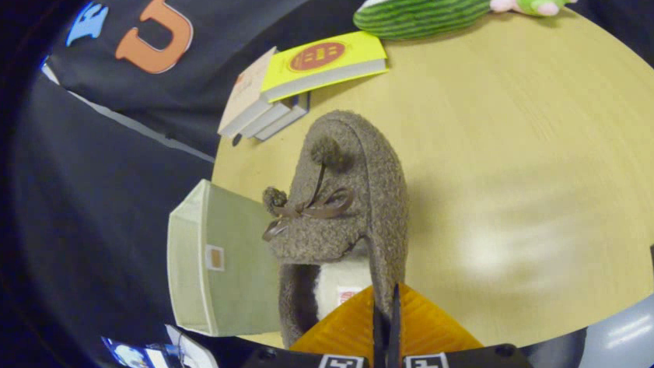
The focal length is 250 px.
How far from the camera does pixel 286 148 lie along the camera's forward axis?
55.9cm

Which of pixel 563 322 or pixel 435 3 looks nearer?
pixel 563 322

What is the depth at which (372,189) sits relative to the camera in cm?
14.0

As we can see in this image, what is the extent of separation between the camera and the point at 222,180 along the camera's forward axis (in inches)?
28.06

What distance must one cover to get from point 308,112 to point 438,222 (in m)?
0.42

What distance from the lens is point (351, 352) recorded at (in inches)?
2.92

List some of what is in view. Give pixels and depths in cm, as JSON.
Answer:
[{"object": "wooden table", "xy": [540, 159], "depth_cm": 22.9}, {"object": "pale green storage box", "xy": [221, 268], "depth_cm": 33.8}, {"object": "watermelon-slice plush", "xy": [423, 9], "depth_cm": 34.1}, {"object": "grey-brown woolly shoe", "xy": [345, 198], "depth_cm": 14.2}]

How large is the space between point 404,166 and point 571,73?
0.36 metres

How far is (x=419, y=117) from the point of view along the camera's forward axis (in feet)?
1.22

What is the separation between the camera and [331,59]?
477 mm

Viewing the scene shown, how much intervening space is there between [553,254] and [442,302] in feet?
0.49

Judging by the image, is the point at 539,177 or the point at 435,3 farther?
the point at 435,3

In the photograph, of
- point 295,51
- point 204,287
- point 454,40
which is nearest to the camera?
point 204,287

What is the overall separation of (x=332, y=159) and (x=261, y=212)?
0.35 meters

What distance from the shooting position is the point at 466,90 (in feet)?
1.10

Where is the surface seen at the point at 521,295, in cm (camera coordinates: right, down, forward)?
(20.7, 14.8, 18.9)

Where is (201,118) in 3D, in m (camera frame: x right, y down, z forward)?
(-0.540, -0.302, 0.920)

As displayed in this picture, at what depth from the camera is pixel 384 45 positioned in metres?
0.52
